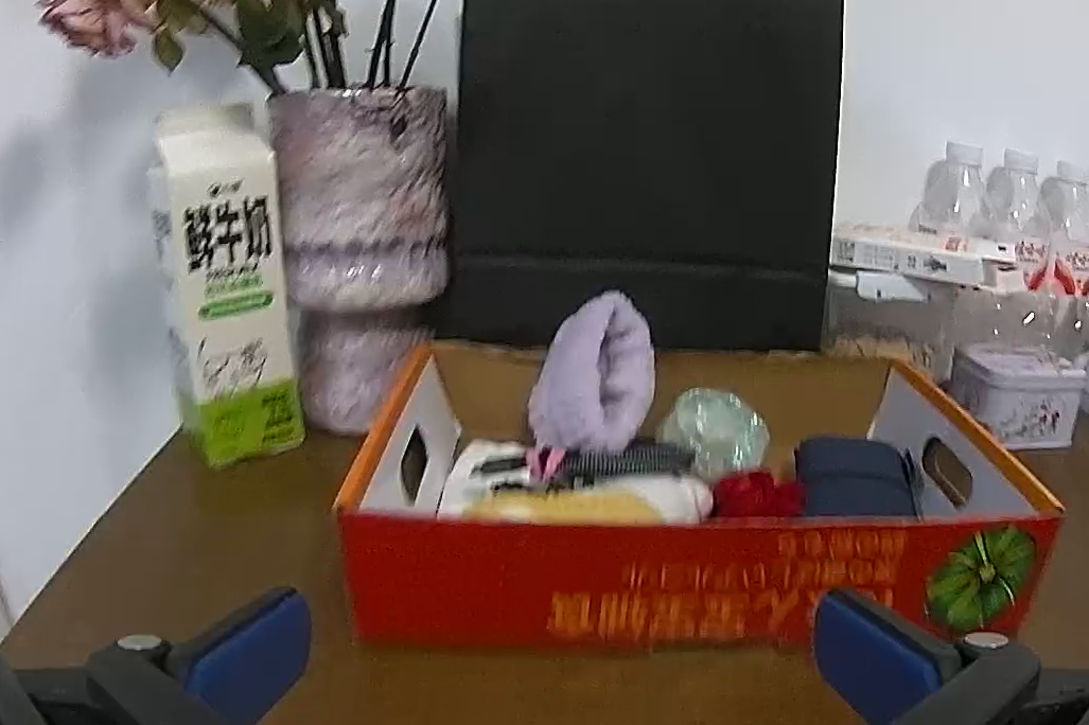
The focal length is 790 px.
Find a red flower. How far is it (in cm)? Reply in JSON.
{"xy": [753, 492], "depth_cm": 40.0}
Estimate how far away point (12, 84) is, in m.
0.541
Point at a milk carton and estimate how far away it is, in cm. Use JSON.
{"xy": [228, 285], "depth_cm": 46.4}
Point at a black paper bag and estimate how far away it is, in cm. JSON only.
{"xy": [647, 159], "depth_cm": 49.3}
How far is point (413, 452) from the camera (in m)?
0.425
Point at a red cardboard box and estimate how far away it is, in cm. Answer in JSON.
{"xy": [673, 578], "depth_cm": 31.7}
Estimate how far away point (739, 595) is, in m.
0.321
